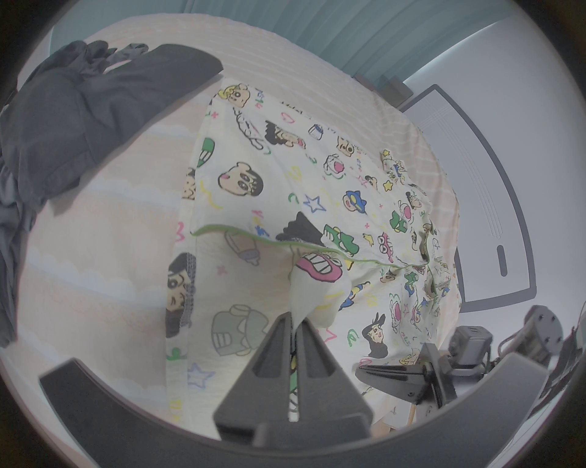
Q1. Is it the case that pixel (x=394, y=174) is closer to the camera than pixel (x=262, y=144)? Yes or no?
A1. No.

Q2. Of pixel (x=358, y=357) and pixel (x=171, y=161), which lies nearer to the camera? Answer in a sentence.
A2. Pixel (x=171, y=161) is the nearer one.

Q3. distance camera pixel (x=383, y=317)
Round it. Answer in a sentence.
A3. It's about 7 inches away.

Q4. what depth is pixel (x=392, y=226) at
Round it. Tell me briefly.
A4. Depth: 10 inches.

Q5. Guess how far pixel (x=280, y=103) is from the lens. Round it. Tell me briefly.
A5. Approximately 8 inches.

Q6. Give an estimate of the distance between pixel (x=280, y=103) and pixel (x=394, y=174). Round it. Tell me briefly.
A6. 11 inches or so.

